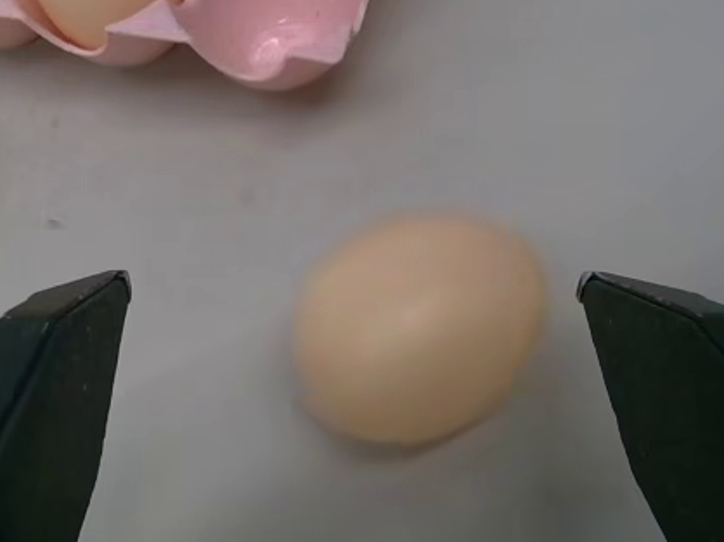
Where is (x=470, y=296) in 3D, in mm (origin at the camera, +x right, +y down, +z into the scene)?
(17, 4, 112)

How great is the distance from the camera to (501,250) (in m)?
0.12

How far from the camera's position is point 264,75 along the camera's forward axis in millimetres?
157

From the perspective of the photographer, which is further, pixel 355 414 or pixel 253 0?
pixel 253 0

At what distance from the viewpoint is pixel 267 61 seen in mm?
169

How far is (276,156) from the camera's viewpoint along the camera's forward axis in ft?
0.55

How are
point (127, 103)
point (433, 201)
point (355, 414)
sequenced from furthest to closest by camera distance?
point (127, 103) > point (433, 201) > point (355, 414)

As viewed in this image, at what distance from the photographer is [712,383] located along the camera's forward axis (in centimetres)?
7.6

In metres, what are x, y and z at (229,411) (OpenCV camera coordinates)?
(-0.025, 0.027, 0.128)

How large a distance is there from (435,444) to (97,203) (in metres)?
0.10

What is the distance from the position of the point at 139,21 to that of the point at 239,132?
3.6 cm

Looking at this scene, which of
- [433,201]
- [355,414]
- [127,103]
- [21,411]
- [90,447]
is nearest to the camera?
[21,411]

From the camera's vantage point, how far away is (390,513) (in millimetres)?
120

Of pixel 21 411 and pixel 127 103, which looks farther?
pixel 127 103

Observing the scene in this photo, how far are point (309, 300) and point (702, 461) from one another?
0.200ft

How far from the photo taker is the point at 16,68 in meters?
0.19

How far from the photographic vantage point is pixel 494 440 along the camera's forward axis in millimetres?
123

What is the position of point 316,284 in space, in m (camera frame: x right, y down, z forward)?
(-0.008, 0.002, 0.115)

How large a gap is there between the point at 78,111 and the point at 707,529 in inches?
6.66

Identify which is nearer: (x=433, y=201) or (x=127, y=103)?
(x=433, y=201)

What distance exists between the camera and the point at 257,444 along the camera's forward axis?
0.410 ft

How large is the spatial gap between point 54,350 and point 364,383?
5.1 centimetres

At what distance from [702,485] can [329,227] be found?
0.310 feet
